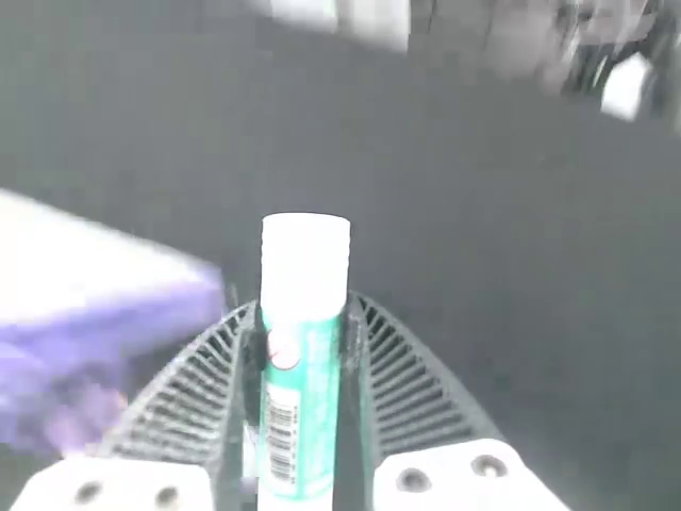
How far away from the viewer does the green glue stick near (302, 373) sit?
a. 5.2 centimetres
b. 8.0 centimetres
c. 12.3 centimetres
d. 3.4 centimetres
c
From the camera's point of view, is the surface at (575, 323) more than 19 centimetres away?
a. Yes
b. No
a
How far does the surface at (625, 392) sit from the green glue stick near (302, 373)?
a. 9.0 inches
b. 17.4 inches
a
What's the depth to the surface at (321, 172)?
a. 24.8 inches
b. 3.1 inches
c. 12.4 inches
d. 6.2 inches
c
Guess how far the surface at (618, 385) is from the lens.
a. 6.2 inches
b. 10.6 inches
b
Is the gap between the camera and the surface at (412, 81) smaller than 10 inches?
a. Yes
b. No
b
